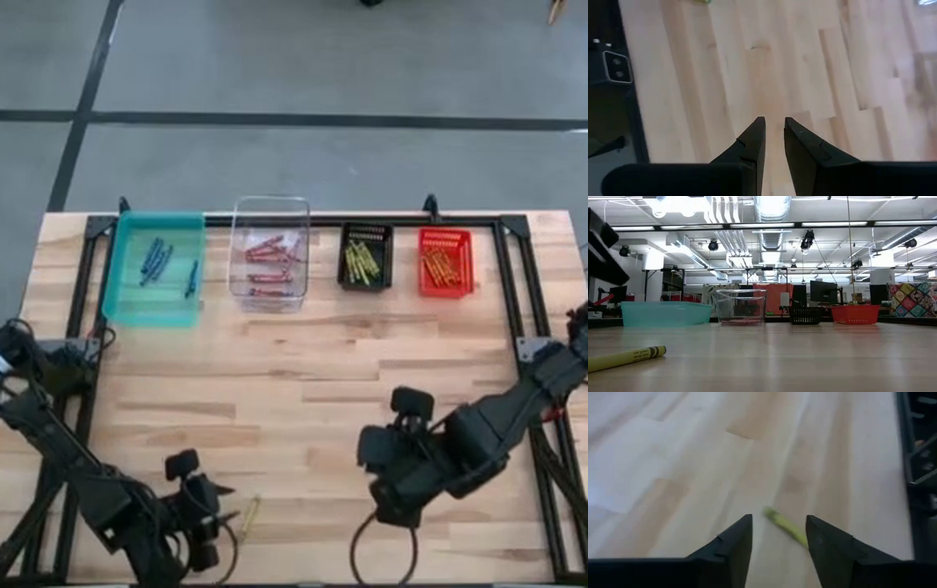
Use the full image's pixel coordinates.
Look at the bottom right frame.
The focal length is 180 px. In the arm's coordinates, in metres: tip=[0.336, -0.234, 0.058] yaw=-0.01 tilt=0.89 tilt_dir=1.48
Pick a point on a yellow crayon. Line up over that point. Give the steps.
Yellow crayon: pixel (785, 528)
Spot straight below the gripper: (768, 546)
Error right in the picture ≈ 0.017 m
Error up in the picture ≈ 0.017 m
Picture right, in the arm's axes = (cos(yaw), sin(yaw)) = (cos(-0.01), sin(-0.01)) = (1.000, -0.010)
Picture up, in the arm's axes = (-sin(yaw), cos(yaw)) = (0.010, 1.000)
Move = error right × picture right + error up × picture up = 0.017 × (1.000, -0.010) + 0.017 × (0.010, 1.000) = (0.017, 0.017) m
New position = tip + move = (0.336, -0.234) + (0.017, 0.017) = (0.353, -0.217) m
Distance to move = √(0.017² + 0.017²) = 0.024 m
Lined up already (within 0.02 m)? 0.024 ≥ 0.02, so no
